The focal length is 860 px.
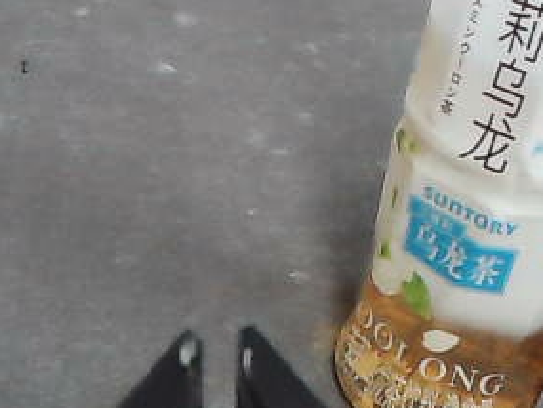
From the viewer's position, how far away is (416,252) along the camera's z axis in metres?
0.239

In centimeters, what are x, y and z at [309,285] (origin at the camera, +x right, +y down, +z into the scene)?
(1.5, 3.1, 34.1)

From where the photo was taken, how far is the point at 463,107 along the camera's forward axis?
21.3cm

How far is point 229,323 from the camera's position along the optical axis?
31.5 cm

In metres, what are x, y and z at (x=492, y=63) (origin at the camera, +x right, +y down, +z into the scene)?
(0.051, -0.033, 0.204)

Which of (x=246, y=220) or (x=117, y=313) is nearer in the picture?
(x=117, y=313)

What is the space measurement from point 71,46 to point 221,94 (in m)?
0.092

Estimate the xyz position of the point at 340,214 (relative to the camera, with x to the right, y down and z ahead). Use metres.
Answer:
(0.030, 0.005, 0.386)

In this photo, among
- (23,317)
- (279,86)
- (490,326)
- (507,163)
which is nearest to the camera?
(507,163)

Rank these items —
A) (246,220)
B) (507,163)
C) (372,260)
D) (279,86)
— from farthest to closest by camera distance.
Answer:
(279,86) → (246,220) → (372,260) → (507,163)

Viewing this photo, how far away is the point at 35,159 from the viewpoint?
1.249ft

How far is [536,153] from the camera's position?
8.13 inches

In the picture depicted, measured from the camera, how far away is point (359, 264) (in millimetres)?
356

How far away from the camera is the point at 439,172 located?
0.732 feet

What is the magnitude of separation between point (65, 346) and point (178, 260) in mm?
63

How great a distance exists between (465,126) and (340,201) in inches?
7.18

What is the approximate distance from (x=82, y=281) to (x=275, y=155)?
13.2cm

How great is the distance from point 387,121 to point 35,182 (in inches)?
7.72

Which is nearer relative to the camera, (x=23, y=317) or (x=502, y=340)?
(x=502, y=340)

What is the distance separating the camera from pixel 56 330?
0.297 metres

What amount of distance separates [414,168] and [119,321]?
12.8cm

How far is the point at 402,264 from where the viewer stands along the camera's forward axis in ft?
0.803

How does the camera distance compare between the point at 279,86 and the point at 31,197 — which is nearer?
the point at 31,197
